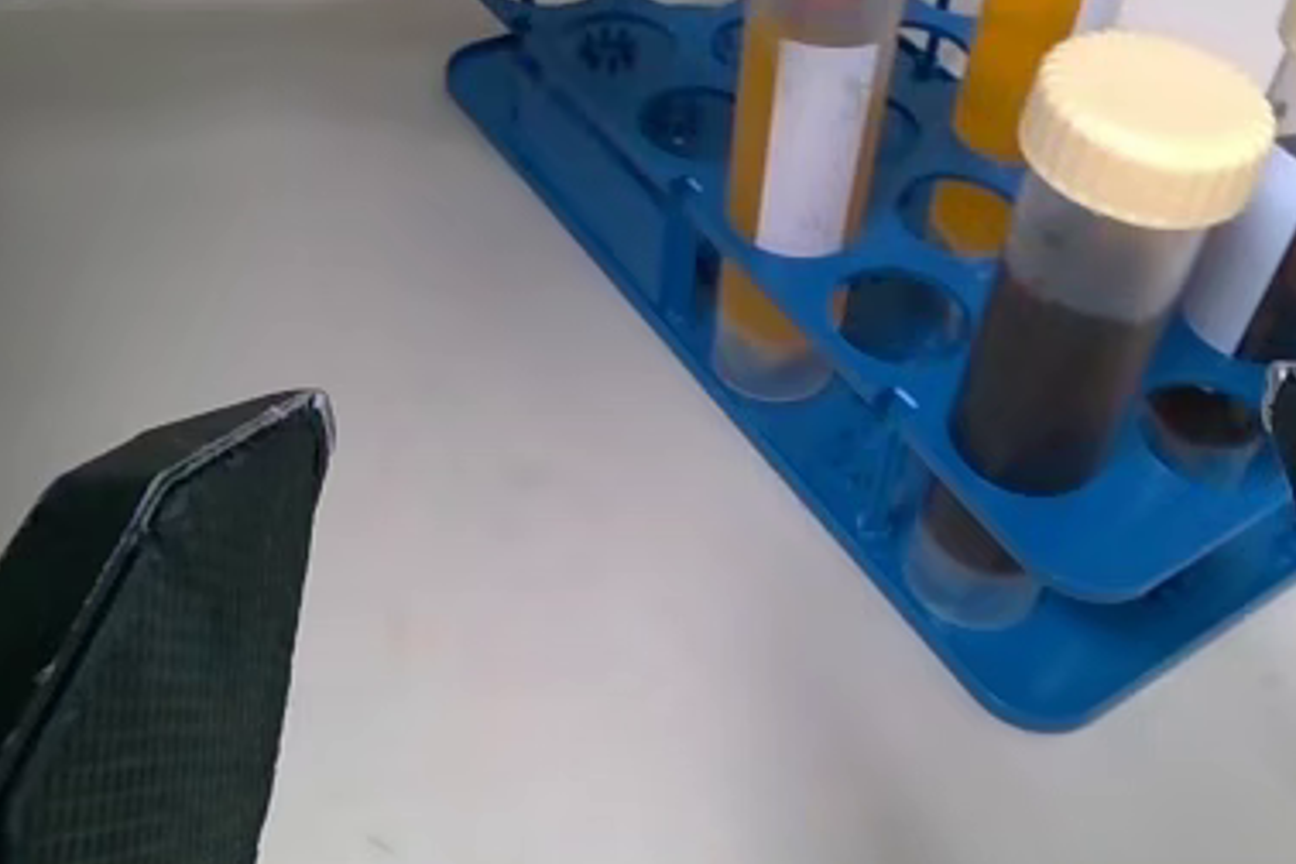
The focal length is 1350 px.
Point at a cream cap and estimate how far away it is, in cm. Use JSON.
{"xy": [1150, 132], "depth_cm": 18.4}
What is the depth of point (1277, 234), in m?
0.24
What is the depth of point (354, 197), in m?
0.34
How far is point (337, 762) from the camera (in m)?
0.23
